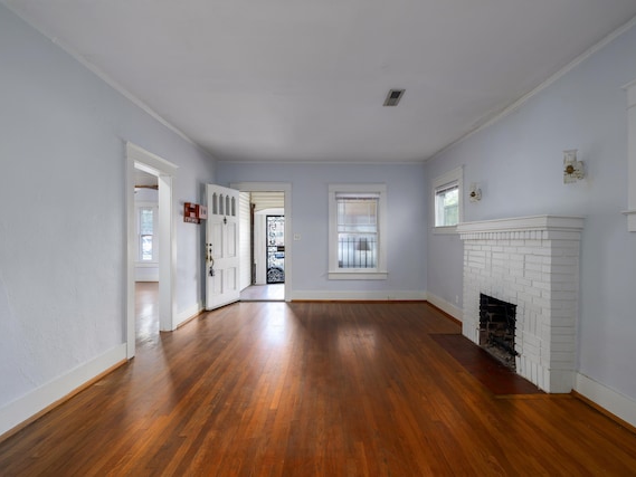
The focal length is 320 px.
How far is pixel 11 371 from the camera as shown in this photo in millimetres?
2175

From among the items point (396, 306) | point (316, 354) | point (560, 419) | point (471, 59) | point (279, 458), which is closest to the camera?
point (279, 458)

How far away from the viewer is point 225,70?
9.39ft

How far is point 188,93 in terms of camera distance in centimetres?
333

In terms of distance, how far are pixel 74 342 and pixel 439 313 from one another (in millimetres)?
4820

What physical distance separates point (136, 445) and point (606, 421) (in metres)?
3.14

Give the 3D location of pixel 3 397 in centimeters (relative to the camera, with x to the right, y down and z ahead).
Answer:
(-199, 101, 213)

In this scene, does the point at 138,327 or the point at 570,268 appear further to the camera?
the point at 138,327

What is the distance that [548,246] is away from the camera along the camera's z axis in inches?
103

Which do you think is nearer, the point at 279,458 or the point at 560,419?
the point at 279,458

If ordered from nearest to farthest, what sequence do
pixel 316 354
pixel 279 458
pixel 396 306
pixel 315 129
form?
1. pixel 279 458
2. pixel 316 354
3. pixel 315 129
4. pixel 396 306

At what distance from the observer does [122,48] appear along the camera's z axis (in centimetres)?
259

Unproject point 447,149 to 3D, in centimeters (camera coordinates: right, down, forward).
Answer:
(214, -147, 526)

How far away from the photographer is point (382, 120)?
4.00 meters

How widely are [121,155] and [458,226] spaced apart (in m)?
3.96

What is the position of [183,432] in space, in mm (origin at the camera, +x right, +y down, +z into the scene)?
(-874, 1274, 2153)

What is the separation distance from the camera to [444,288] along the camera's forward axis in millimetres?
5405

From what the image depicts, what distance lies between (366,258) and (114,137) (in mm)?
4568

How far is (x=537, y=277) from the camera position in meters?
2.76

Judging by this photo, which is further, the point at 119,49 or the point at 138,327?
the point at 138,327

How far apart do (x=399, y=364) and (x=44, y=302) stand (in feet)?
9.92

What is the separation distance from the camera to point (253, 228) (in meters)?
8.73

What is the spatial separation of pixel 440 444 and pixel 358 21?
2.80 meters
